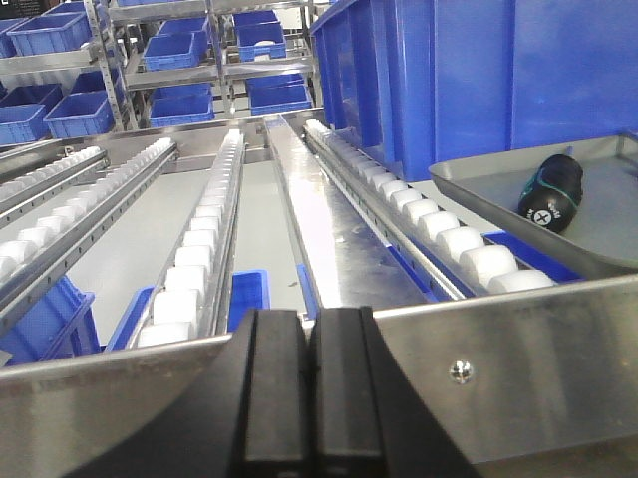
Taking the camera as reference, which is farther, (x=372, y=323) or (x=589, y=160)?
(x=589, y=160)

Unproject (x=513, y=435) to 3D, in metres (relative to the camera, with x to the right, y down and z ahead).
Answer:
(0.066, 0.070, 0.160)

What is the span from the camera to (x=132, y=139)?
1045 millimetres

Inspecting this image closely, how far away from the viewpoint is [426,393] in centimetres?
16.0

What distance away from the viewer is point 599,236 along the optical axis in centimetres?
29.6

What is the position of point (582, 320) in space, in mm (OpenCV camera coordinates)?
(89, 33, 161)

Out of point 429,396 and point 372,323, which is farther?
point 429,396

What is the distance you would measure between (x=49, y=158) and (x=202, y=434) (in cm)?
104.9

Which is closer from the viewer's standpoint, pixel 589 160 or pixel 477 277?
pixel 477 277

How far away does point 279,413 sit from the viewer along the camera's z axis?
7.8 cm

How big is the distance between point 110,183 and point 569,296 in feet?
1.901

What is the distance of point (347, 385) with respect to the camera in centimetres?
8.3

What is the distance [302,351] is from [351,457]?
0.029 metres

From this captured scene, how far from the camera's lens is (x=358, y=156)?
0.591 metres

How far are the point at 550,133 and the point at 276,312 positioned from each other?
1.295 feet

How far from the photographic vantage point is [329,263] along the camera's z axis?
27.7 cm

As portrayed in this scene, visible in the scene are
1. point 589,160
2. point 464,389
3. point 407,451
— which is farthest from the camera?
point 589,160

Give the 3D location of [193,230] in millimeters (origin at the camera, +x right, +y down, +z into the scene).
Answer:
(-85, 9, 371)

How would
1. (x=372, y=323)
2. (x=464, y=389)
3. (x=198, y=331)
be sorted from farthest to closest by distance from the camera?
(x=198, y=331) > (x=464, y=389) > (x=372, y=323)

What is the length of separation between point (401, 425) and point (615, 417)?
0.130m

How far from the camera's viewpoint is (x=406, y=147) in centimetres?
41.6

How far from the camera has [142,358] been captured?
15.4 centimetres
